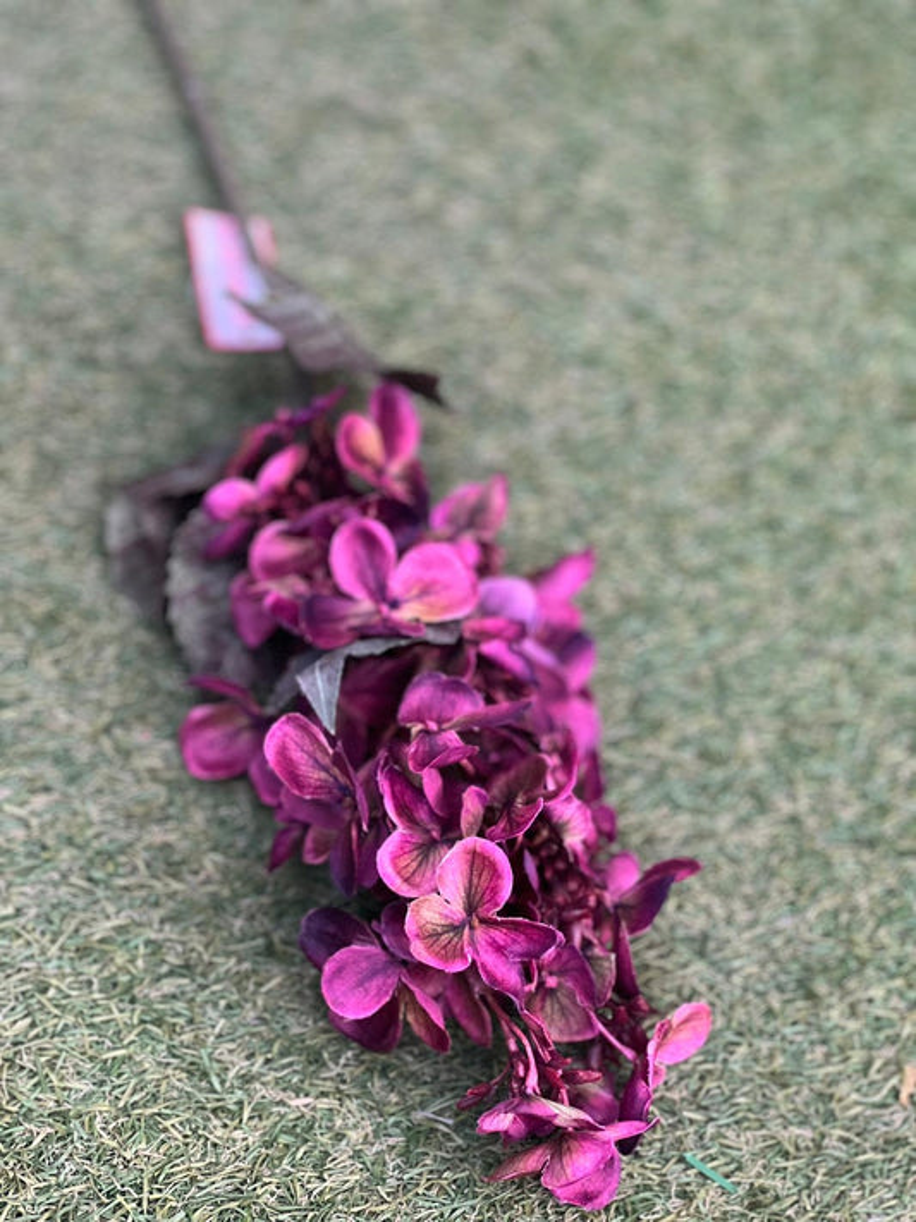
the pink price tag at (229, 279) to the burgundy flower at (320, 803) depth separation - 20.0 centimeters
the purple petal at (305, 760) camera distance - 61.6 centimeters
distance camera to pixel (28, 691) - 70.8 centimeters
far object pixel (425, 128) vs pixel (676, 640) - Pixel (425, 128)
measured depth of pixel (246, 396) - 82.5 centimeters
